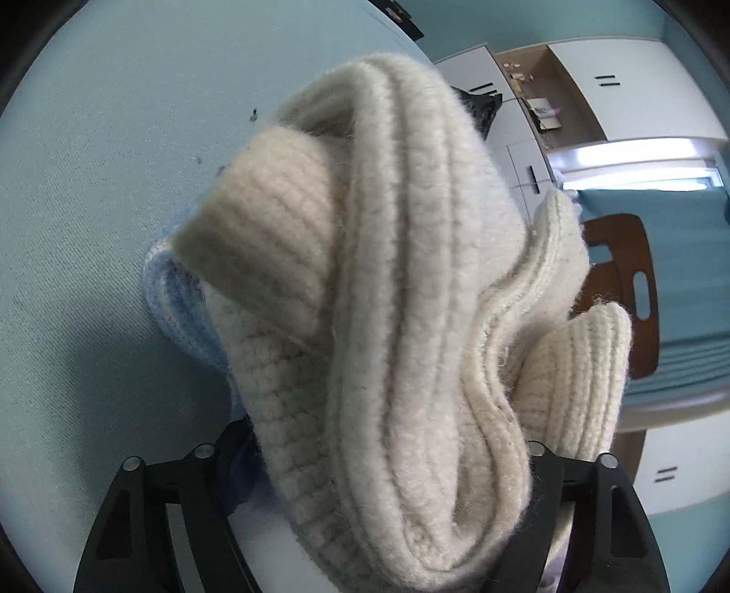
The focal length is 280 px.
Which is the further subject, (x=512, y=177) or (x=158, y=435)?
(x=512, y=177)

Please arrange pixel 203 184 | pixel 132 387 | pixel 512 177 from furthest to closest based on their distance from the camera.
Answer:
1. pixel 512 177
2. pixel 203 184
3. pixel 132 387

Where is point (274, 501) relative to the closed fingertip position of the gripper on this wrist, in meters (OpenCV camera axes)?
(-0.057, 0.080, 0.010)

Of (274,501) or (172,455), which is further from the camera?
(274,501)

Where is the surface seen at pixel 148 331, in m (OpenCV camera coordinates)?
(-0.103, 0.007, 0.103)

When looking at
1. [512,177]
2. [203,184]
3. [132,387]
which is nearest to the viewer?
[132,387]

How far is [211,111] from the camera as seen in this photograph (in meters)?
0.117

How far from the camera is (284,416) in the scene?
6.0 cm

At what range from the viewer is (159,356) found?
107mm

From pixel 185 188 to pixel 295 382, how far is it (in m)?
0.125

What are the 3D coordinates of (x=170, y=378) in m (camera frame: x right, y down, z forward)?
(-0.096, 0.030, 0.110)

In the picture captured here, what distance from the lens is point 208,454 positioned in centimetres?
6.9

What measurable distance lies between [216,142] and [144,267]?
0.084 meters

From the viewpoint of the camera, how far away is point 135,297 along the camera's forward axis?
96 millimetres

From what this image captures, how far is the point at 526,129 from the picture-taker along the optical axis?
114.3 centimetres

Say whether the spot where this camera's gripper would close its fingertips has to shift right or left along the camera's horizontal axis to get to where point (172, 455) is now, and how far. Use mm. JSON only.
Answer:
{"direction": "left", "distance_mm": 96}

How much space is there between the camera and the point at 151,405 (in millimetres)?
100

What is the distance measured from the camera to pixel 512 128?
1192mm

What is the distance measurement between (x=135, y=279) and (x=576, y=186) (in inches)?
95.99

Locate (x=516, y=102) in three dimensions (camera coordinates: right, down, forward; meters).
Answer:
(0.887, -1.273, 1.143)

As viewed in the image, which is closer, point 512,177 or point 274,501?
point 274,501

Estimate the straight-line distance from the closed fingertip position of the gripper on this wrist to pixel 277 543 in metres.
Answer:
0.126

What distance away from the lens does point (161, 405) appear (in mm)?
104

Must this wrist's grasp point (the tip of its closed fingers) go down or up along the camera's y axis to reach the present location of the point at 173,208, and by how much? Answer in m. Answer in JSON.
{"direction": "up", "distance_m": 0.089}

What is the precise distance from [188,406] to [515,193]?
161.1 centimetres

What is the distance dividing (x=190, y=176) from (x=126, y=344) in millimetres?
91

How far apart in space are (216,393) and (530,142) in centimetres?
173.6
